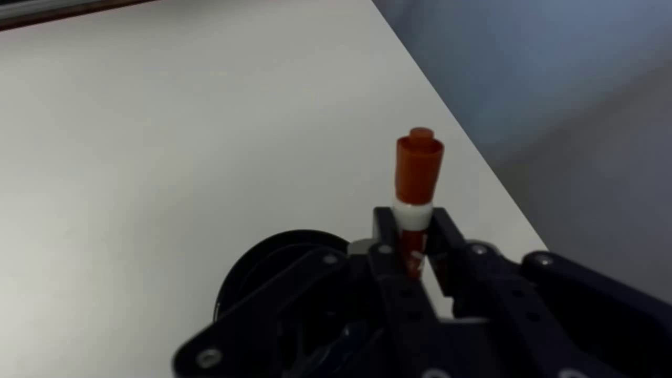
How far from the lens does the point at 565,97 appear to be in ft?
2.918

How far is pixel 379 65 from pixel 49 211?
12.96 inches

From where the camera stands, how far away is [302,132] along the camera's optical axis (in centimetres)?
36.2

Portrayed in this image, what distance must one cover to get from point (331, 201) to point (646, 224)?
0.885 m

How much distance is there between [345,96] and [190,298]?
0.236 m

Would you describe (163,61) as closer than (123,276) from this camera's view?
No

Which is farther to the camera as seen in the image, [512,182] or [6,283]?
[512,182]

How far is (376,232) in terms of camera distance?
14.8cm

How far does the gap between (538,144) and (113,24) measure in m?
0.972

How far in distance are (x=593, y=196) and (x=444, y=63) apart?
0.524 meters

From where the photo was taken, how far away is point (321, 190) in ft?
1.136

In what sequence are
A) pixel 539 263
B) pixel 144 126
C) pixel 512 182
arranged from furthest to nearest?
pixel 512 182
pixel 144 126
pixel 539 263

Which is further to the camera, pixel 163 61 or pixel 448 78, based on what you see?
pixel 448 78

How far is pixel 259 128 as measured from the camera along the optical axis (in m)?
0.350

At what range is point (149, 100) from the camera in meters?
0.329

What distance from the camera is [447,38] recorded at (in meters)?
1.068

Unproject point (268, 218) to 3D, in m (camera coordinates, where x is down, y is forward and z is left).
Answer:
(0.023, 0.322, 0.058)

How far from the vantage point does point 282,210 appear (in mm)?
329

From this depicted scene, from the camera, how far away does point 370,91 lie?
1.329 feet

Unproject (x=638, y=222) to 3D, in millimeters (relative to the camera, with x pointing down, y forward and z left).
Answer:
(73, 886, -691)

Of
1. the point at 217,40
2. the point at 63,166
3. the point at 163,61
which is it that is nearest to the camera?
the point at 63,166

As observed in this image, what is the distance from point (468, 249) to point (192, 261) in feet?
0.747

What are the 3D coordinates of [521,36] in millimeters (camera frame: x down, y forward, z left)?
(-363, 907, -430)
